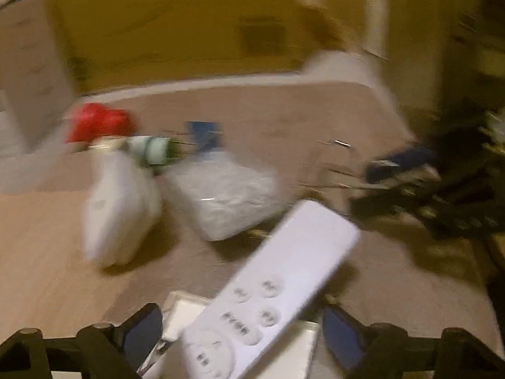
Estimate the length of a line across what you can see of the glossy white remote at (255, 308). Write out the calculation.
Actual size ≈ 3.7 cm
Edges: (227, 283), (281, 332)
Size in the image = √((281 − 227)² + (332 − 283)²) = 73 px
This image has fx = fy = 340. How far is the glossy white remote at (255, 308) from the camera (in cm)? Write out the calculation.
Distance from the camera = focal length × actual size ÷ size in the image = 340 × 3.7 ÷ 73 = 17.2 cm
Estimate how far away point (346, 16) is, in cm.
80.4
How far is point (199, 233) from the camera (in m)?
0.24
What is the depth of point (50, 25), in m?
0.33
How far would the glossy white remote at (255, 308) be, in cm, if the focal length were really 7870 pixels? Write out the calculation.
Distance from the camera = focal length × actual size ÷ size in the image = 7870 × 3.7 ÷ 73 = 398.9 cm
